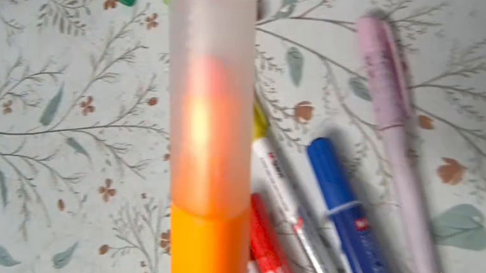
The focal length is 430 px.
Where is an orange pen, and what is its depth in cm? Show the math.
Location: (209, 258)
Edges: (170, 222), (250, 224)
Size in pixels = sqrt((250 - 170)^2 + (224 - 222)^2) = 80 px
True size: about 1.4 cm
Depth = focal length * true size / size in pixels = 430 * 1.4 / 80 = 7.5 cm
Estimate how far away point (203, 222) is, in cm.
7.4
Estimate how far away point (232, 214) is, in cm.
7.5
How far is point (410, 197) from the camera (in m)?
0.204
